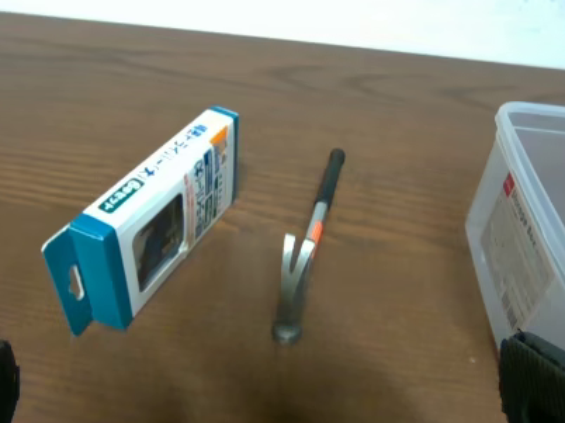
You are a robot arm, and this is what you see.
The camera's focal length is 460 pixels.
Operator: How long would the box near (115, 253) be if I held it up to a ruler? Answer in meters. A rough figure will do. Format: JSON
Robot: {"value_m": 0.14}
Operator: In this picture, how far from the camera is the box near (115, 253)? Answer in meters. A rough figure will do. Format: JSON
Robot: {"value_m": 0.23}
